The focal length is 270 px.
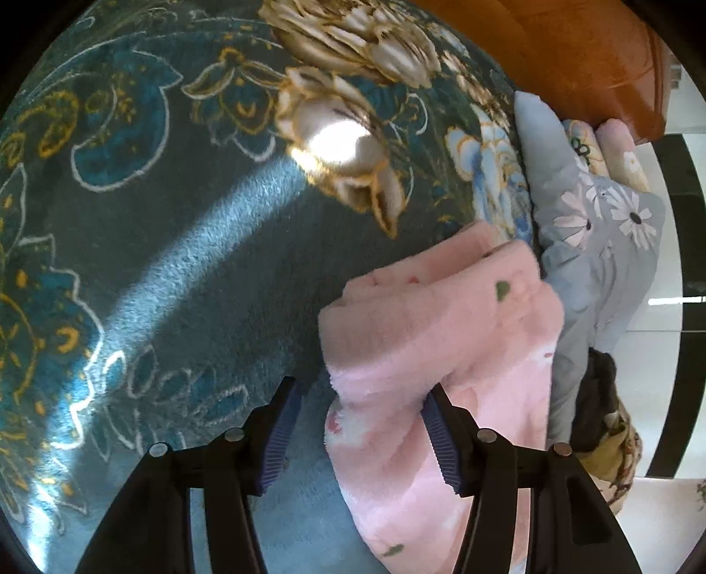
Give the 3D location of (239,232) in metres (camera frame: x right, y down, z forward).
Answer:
(-0.053, -0.034, 0.111)

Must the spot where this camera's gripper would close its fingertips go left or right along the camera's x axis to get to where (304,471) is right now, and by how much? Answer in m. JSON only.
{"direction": "left", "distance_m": 0.028}

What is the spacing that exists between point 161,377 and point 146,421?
0.022 metres

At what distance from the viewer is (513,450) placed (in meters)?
0.062

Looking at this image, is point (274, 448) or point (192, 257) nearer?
point (274, 448)

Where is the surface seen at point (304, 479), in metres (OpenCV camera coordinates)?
(-0.028, 0.091, 0.122)

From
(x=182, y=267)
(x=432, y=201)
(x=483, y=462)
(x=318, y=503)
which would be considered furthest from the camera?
(x=432, y=201)

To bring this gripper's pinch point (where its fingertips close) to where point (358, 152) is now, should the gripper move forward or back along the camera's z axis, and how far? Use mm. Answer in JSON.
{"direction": "forward", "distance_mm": 21}

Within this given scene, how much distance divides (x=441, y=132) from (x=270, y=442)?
26.0 centimetres

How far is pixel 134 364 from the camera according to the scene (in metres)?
0.081

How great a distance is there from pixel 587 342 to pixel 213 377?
46.2 centimetres

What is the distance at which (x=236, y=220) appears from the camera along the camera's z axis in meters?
0.110

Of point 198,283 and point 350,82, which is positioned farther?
point 350,82

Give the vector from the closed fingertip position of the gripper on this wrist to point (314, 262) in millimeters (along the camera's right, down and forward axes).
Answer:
(-21, -58, 3)

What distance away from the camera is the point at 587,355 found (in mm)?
312

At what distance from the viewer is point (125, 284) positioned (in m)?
0.080

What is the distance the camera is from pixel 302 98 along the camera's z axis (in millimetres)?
127

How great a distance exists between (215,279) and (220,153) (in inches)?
2.49

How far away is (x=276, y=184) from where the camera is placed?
122mm

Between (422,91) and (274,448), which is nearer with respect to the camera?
(274,448)

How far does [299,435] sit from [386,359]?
2.53 inches

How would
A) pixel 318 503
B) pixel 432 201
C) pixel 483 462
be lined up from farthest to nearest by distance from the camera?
pixel 432 201
pixel 318 503
pixel 483 462

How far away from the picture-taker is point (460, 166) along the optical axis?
0.705ft

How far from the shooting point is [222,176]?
105mm

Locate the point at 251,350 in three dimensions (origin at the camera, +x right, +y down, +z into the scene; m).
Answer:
(-0.047, 0.018, 0.113)

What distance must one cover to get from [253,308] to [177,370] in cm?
4.4

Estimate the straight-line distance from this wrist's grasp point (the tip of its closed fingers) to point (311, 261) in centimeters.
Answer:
6.3
